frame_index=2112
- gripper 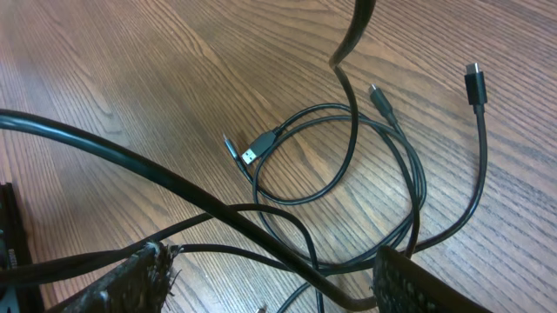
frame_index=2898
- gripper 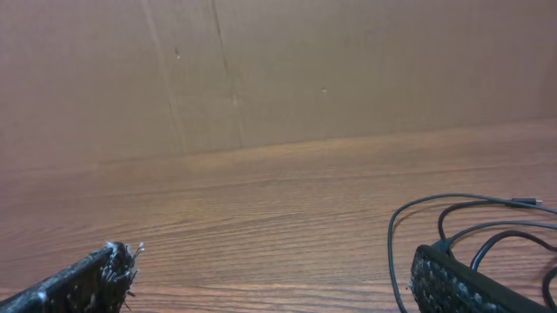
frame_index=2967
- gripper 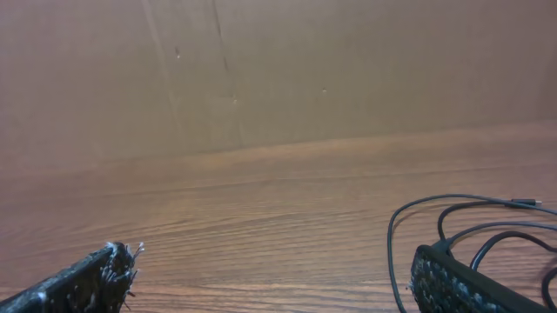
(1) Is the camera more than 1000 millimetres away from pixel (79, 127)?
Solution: no
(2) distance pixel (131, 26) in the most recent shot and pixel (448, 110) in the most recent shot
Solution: Measured point to point, pixel (131, 26) in the most recent shot and pixel (448, 110) in the most recent shot are 675 millimetres apart.
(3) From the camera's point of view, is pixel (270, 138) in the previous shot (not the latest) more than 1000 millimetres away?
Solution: no
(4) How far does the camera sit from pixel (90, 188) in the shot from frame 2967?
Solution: Measured from the camera, pixel (90, 188) in the shot from frame 2967 is 592 millimetres away.
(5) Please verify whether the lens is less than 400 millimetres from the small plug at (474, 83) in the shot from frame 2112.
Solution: yes
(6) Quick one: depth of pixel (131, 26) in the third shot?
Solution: The distance between the lens and pixel (131, 26) in the third shot is 576 millimetres.
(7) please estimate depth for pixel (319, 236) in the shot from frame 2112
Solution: Judging by eye, pixel (319, 236) in the shot from frame 2112 is 250 millimetres from the camera.
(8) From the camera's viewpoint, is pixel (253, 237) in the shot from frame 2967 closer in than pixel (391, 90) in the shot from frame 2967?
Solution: yes
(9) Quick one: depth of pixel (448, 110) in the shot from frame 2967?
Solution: The depth at pixel (448, 110) in the shot from frame 2967 is 579 millimetres.
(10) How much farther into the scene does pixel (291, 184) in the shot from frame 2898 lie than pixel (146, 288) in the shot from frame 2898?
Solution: The distance from the camera to pixel (291, 184) in the shot from frame 2898 exceeds that to pixel (146, 288) in the shot from frame 2898 by 156 millimetres.
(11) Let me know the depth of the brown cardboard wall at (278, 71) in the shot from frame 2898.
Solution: The depth of the brown cardboard wall at (278, 71) in the shot from frame 2898 is 583 millimetres.
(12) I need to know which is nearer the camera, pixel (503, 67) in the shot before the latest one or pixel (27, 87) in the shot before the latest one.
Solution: Depth-wise, of pixel (503, 67) in the shot before the latest one and pixel (27, 87) in the shot before the latest one, the nearer is pixel (503, 67) in the shot before the latest one.
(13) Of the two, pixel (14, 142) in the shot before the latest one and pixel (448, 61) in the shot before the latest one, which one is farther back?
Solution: As for pixel (14, 142) in the shot before the latest one and pixel (448, 61) in the shot before the latest one, the farther away is pixel (14, 142) in the shot before the latest one.
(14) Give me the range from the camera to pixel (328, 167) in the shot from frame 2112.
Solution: Measured from the camera, pixel (328, 167) in the shot from frame 2112 is 264 millimetres away.
